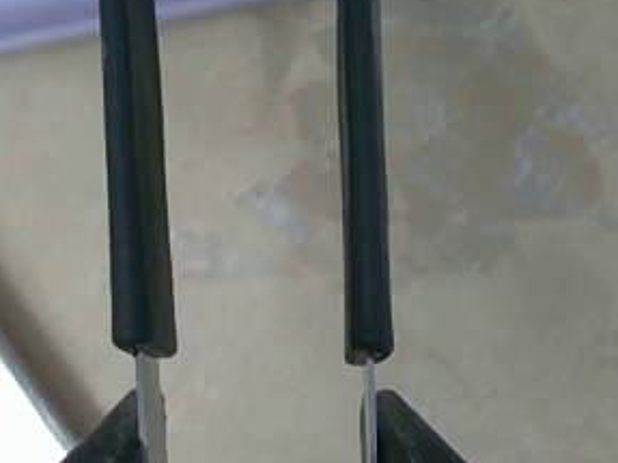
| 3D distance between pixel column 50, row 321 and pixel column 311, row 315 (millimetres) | 67 |
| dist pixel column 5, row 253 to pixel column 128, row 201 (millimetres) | 120 |
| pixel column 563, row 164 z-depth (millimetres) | 238 |
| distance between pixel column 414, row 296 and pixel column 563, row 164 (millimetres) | 49 |
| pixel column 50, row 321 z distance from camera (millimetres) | 236 |
